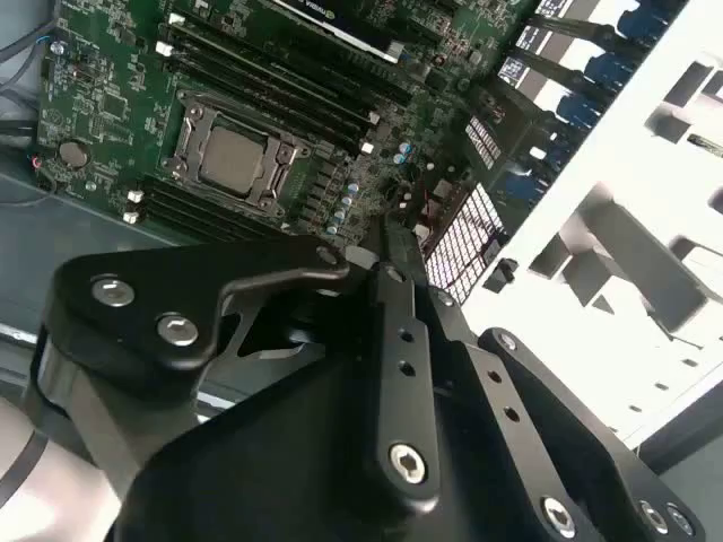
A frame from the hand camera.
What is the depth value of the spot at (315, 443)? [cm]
7.0
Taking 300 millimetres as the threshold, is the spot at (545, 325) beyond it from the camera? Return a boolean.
True
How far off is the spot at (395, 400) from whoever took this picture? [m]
0.076
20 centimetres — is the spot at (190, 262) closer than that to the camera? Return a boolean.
True
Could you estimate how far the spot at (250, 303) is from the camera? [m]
0.097
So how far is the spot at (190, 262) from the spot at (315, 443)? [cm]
4.4
